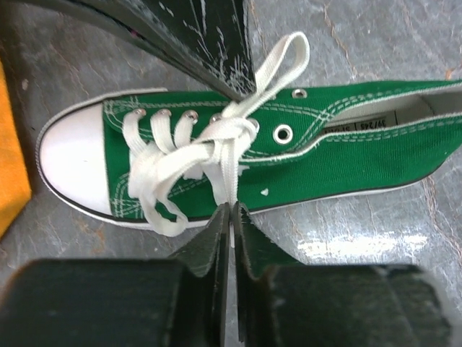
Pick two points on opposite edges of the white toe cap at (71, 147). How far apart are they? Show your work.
True size: about 5.7 cm
Edges: (69, 114), (76, 203)
Size in the image = sqrt((76 - 69)^2 + (203 - 114)^2) = 89 px
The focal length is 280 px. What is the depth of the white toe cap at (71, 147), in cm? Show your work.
Depth = focal length * true size / size in the image = 280 * 5.7 / 89 = 17.9 cm
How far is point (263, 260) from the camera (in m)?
0.078
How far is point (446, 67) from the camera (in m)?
0.188
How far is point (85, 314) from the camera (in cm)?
3.0
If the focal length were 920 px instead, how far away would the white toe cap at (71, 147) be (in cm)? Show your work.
Depth = focal length * true size / size in the image = 920 * 5.7 / 89 = 58.9 cm
